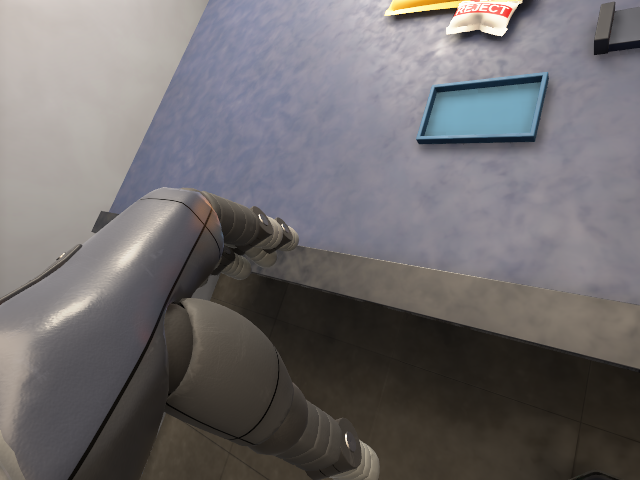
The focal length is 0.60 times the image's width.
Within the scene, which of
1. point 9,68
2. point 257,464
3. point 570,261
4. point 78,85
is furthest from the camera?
point 257,464

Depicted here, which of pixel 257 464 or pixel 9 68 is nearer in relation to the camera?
pixel 9 68

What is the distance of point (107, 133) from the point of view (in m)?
1.60

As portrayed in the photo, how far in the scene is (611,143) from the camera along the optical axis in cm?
60.3

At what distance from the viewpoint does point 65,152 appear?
1.49 m

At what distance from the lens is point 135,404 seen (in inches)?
2.88

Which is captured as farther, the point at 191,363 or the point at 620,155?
the point at 620,155

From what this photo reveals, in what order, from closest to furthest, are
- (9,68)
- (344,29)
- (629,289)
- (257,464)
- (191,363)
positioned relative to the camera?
(191,363) → (629,289) → (344,29) → (9,68) → (257,464)

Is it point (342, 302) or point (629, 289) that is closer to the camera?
point (629, 289)

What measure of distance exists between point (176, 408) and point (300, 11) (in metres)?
1.33

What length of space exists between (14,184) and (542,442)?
1907 mm

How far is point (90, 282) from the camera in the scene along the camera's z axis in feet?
0.27

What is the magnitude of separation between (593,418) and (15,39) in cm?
216.7

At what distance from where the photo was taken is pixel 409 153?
796 millimetres

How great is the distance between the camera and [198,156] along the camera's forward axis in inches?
47.68

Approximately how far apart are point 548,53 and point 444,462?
1.19 meters

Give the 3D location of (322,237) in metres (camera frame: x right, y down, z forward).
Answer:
(0.005, -0.005, 0.836)

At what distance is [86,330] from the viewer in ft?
0.24

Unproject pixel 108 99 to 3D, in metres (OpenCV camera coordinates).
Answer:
(-0.853, -0.567, 1.588)

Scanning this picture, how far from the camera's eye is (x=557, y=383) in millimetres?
1186

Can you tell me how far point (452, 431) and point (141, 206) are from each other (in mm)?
1417

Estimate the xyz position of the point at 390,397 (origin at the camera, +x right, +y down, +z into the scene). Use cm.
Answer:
(25.6, 57.3, 143.1)

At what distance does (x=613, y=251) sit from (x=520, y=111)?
29.2 centimetres
